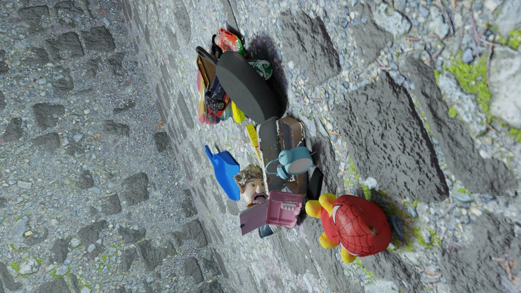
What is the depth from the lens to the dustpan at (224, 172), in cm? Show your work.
Opposite edges: (205, 145), (238, 199)
Actual size parallel to the image plane ≈ 28.0 cm
Apparent size = √((238 − 205)² + (199 − 145)²) = 63 px
Focal length ≈ 370 px
Depth = focal length × actual size / apparent size = 370 × 28.0 / 63 = 164.4 cm
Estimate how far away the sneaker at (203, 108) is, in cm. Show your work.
Opposite edges: (197, 72), (218, 123)
Actual size parallel to the image plane ≈ 20.6 cm
Apparent size = √((218 − 197)² + (123 − 72)²) = 55 px
Depth = focal length × actual size / apparent size = 370 × 20.6 / 55 = 138.6 cm
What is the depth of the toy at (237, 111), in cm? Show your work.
Opposite edges: (230, 102), (245, 118)
Actual size parallel to the image plane ≈ 6.9 cm
Apparent size = √((245 − 230)² + (118 − 102)²) = 22 px
Depth = focal length × actual size / apparent size = 370 × 6.9 / 22 = 116.0 cm
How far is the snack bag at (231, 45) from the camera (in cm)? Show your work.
Opposite edges: (214, 37), (248, 55)
Actual size parallel to the image plane ≈ 11.2 cm
Apparent size = √((248 − 214)² + (55 − 37)²) = 38 px
Depth = focal length × actual size / apparent size = 370 × 11.2 / 38 = 109.1 cm
